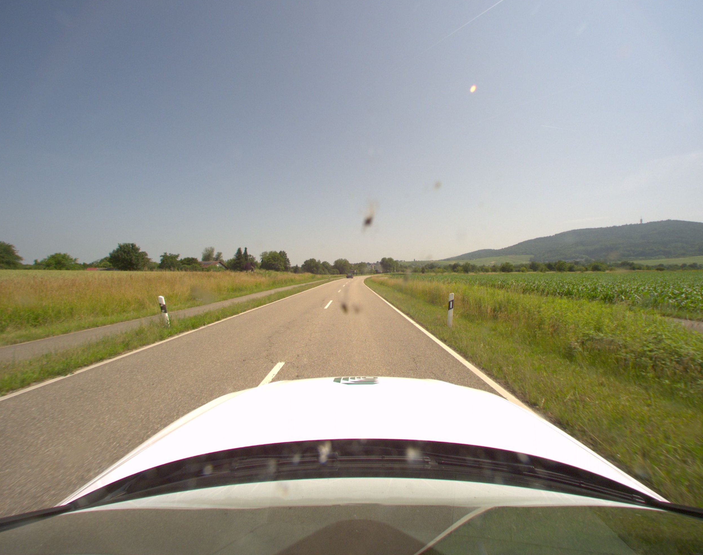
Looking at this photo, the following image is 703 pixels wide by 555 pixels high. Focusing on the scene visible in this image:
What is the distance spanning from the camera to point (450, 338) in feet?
20.4

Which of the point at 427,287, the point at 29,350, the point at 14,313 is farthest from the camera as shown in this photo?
the point at 427,287

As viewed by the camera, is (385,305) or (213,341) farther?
(385,305)

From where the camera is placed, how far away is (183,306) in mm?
14969

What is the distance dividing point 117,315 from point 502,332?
14.3 meters

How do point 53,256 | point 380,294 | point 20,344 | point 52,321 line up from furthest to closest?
point 53,256 → point 380,294 → point 52,321 → point 20,344

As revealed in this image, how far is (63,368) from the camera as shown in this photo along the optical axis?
437cm

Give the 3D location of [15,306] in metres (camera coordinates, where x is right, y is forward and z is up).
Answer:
(-10.75, 8.76, -0.92)

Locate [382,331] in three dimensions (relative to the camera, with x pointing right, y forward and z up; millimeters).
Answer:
(829, 7284, -1426)

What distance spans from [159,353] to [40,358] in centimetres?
222

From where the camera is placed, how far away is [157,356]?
5.28 metres

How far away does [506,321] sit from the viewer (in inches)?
301

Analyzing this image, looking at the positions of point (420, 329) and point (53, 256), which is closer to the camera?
point (420, 329)

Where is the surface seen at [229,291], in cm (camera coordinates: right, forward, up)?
(-1037, 2326, -119)

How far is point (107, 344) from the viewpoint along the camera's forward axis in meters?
6.04

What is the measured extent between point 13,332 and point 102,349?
5975 millimetres

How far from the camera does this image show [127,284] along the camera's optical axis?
47.6 feet

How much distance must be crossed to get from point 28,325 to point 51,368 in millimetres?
7396

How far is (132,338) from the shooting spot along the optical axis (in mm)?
6362

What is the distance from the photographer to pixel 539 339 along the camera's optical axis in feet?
19.8

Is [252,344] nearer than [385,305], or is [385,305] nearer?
[252,344]

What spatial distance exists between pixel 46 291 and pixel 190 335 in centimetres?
745

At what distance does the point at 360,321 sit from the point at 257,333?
3275 millimetres
